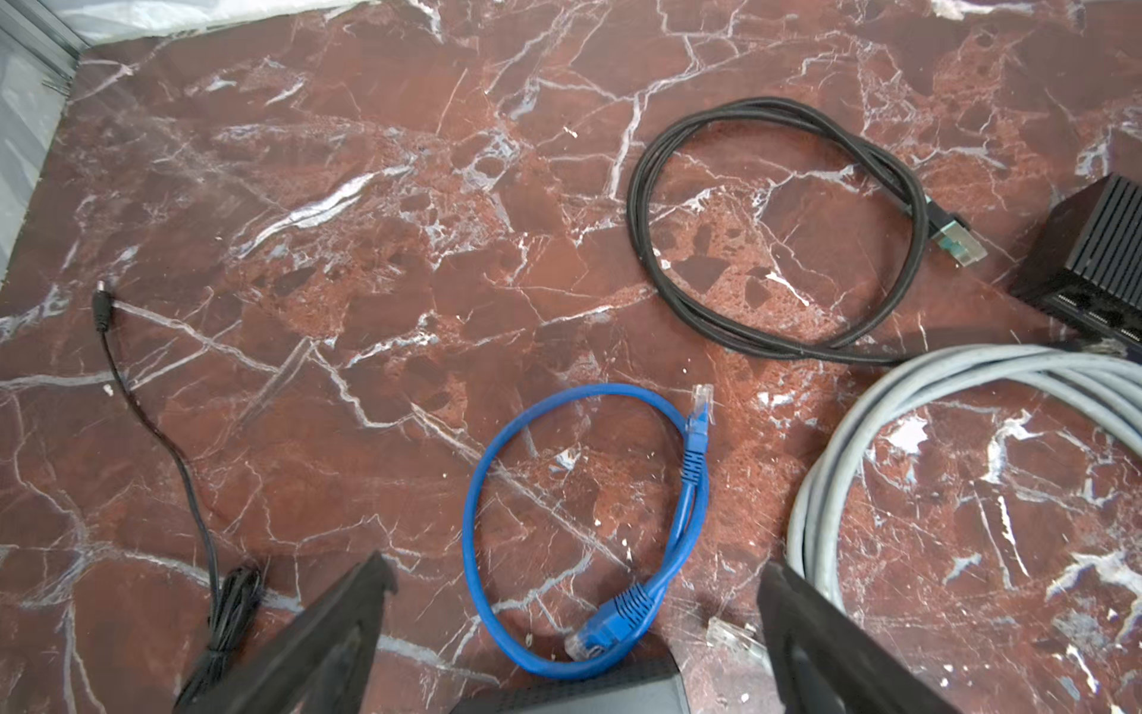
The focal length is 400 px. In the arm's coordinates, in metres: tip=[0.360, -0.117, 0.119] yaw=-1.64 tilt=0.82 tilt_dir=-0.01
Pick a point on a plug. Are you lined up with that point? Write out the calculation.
Plug: at (101, 298)
Where the gripper would land if lowered straight down: (579, 549)
Offset right in the picture ≈ -0.302 m
Offset up in the picture ≈ 0.139 m
Picture right, in the arm's axes = (cos(yaw), sin(yaw)) = (cos(-1.64), sin(-1.64)) = (-0.069, -0.998)
Picture up, in the arm's axes = (-sin(yaw), cos(yaw)) = (0.998, -0.069)
Move = offset right * picture right + offset up * picture up = -0.302 * (-0.069, -0.998) + 0.139 * (0.998, -0.069) = (0.160, 0.292) m
New position = tip + move = (0.360, -0.117) + (0.160, 0.292) = (0.520, 0.175) m
Length of the move = sqrt(0.160^2 + 0.292^2) = 0.333 m
Lined up (within 0.02 m)? 0.333 >= 0.02, so no
